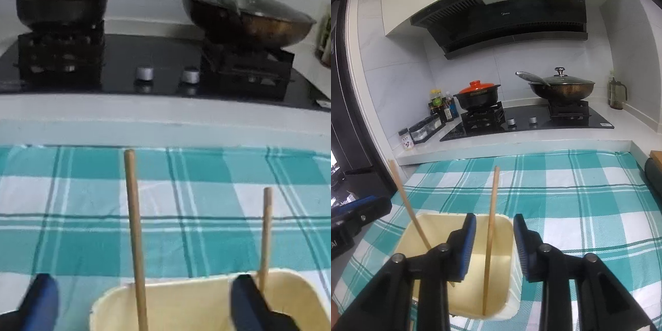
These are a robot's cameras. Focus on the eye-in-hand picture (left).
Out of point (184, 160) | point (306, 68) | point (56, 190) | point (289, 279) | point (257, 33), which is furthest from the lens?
point (306, 68)

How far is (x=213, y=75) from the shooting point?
748 mm

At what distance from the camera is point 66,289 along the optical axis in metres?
0.35

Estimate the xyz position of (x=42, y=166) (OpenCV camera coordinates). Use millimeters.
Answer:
(-184, 0, 512)

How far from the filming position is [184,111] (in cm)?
59.7

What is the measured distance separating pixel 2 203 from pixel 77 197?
10.2cm

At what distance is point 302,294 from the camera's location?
23.8cm

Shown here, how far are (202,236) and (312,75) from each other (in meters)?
0.68

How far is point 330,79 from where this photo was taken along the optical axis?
2.954 feet

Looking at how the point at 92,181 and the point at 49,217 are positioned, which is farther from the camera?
the point at 92,181

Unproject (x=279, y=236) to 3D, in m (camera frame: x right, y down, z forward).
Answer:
(0.153, 0.092, 0.450)

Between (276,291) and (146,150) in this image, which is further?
(146,150)

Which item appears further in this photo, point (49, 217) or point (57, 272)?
point (49, 217)

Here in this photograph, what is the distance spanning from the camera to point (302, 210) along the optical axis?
0.50m

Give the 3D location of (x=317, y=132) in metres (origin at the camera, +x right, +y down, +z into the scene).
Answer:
(0.276, -0.062, 0.602)

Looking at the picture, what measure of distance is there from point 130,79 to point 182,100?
0.392 ft

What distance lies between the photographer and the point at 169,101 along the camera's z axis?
619 millimetres

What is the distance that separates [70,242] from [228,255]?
188 mm

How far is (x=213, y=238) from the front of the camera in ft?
1.43

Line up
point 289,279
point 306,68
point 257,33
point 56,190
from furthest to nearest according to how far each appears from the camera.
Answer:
point 306,68 > point 257,33 > point 56,190 > point 289,279

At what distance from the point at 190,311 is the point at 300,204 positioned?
1.075ft

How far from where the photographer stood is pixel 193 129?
571 millimetres

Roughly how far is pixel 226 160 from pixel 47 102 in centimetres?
31.3
